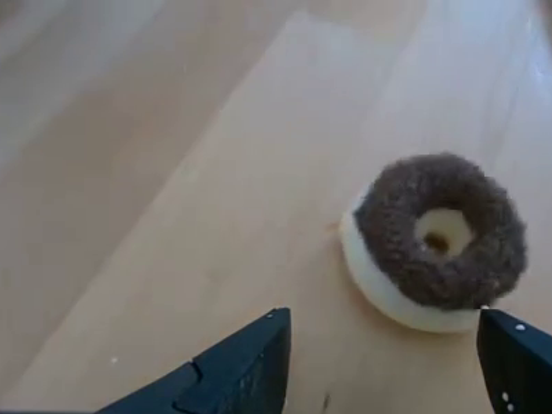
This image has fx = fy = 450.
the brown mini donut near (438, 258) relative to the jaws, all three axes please 0.016 m right, 0.015 m up and 0.010 m forward.
